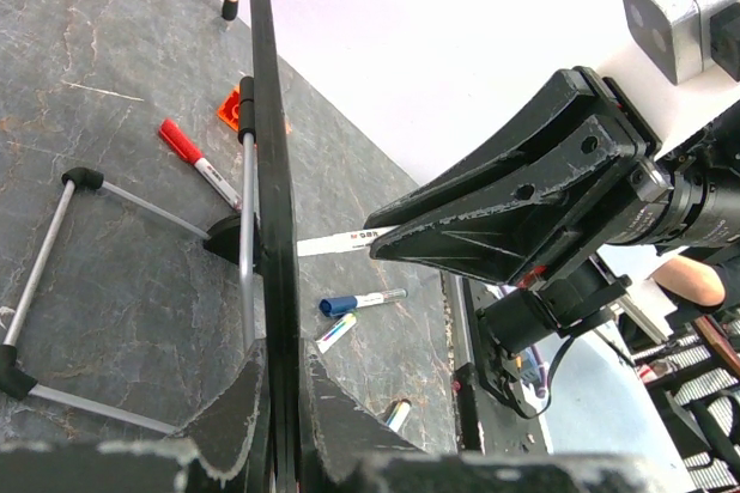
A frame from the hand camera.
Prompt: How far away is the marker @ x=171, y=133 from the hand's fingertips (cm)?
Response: 30.5

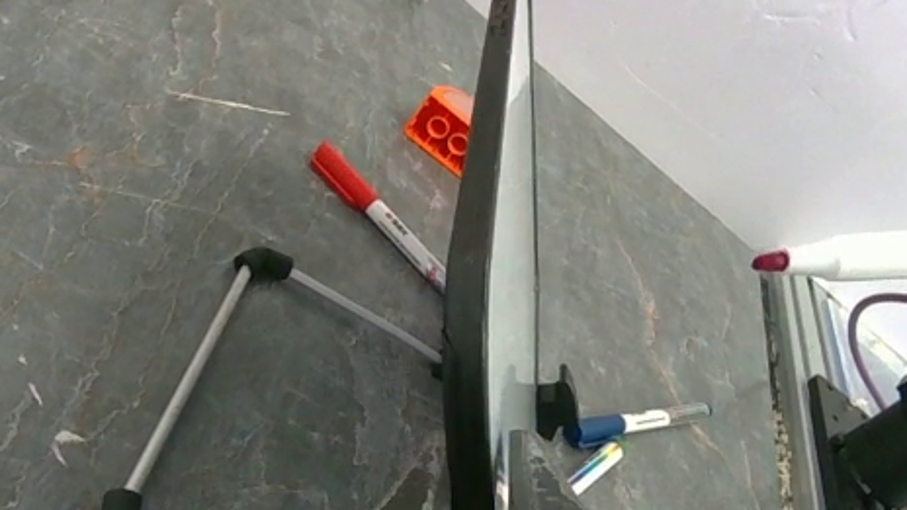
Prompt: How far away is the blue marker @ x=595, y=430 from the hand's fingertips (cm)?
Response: 28.1

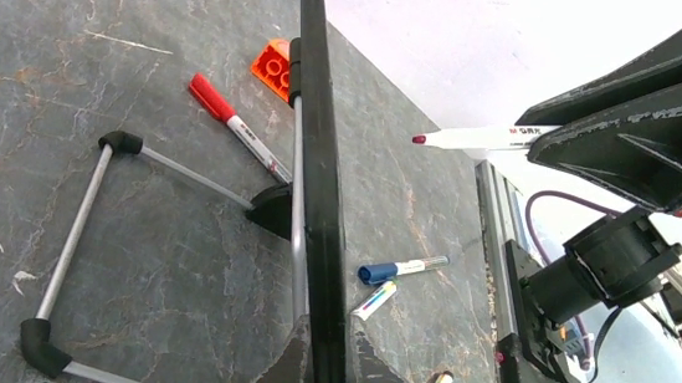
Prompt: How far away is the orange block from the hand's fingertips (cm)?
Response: 38.5

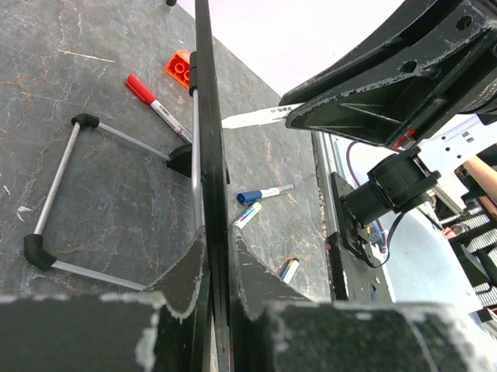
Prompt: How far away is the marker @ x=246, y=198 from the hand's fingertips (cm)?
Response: 25.9

